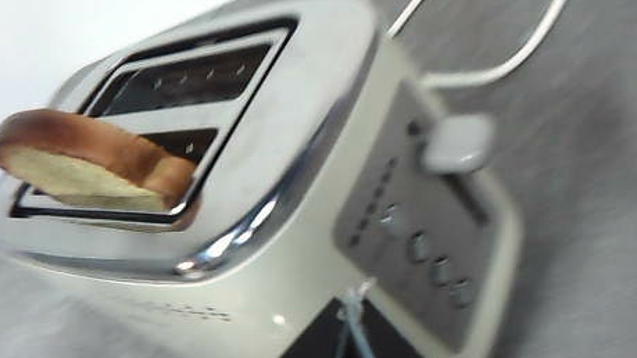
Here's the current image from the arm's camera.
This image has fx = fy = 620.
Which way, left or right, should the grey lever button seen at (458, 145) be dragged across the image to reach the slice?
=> left
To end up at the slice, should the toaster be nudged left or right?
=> left
